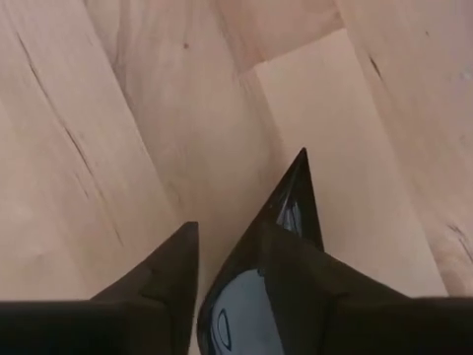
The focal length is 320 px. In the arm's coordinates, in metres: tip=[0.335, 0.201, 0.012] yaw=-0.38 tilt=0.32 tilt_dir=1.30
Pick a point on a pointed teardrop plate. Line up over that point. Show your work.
Pointed teardrop plate: pixel (270, 225)
Spot straight below the gripper: (229, 222)
Offset right in the image ~ 0.012 m
Offset up in the image ~ 0.005 m
Image right, in the arm's axes = (cos(yaw), sin(yaw)) = (cos(-0.38), sin(-0.38)) = (0.929, -0.371)
Image up, in the arm's axes = (-sin(yaw), cos(yaw)) = (0.371, 0.929)
Move = offset right * image right + offset up * image up = 0.012 * (0.929, -0.371) + 0.005 * (0.371, 0.929) = (0.013, 0.000) m
New position = tip + move = (0.335, 0.201) + (0.013, 0.000) = (0.348, 0.201) m
Distance to move = sqrt(0.013**2 + 0.000**2) = 0.013 m
Lined up before the move (within 0.02 m)? 0.013 < 0.02, so yes
